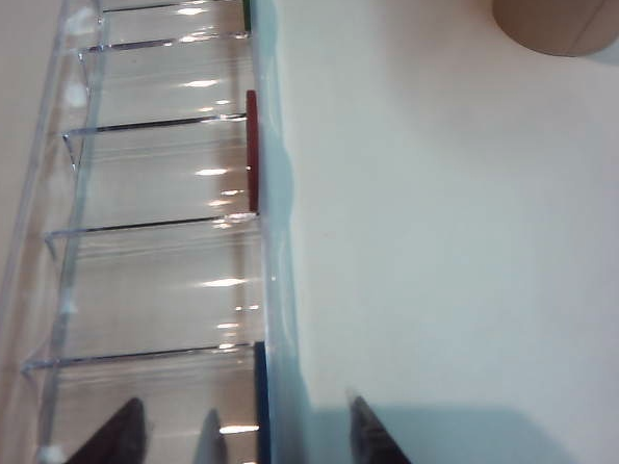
Q1. Which way, right or left, would I slide the gripper in a photo edit to move it away from the cup located at column 557, row 7?
A1. Left

Q2. When the chip located at column 262, row 403 and the cup located at column 557, row 7 are slid together sideways, which edge of the chip located at column 262, row 403 makes contact, left or right?
A2. Right

